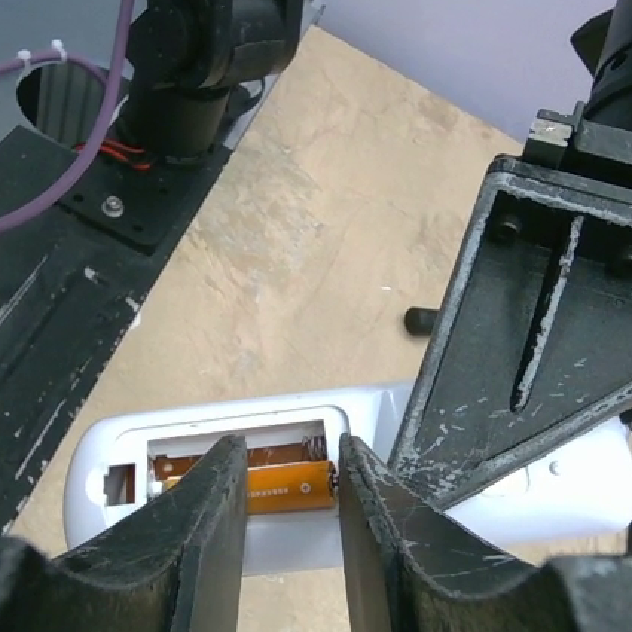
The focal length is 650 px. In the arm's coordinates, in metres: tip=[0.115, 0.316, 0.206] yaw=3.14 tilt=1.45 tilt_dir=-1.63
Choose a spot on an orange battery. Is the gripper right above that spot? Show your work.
Orange battery: at (287, 488)
Where the gripper would land: (282, 464)
Gap right in the image ≈ 0.001 m
Gap up in the image ≈ -0.006 m
Image right, in the arm's axes = (cos(yaw), sin(yaw)) = (cos(3.14), sin(3.14)) = (-1.000, 0.002)
Image up, in the arm's axes = (-sin(yaw), cos(yaw)) = (-0.002, -1.000)
Move = gap right × image right + gap up × image up = 0.001 × (-1.000, 0.002) + (-0.006) × (-0.002, -1.000) = (-0.001, 0.006) m
New position = tip + move = (0.115, 0.316) + (-0.001, 0.006) = (0.114, 0.322) m
Distance to move = √((-0.001)² + 0.006²) = 0.006 m
Lined up (within 0.02 m)? 0.006 < 0.02, so yes
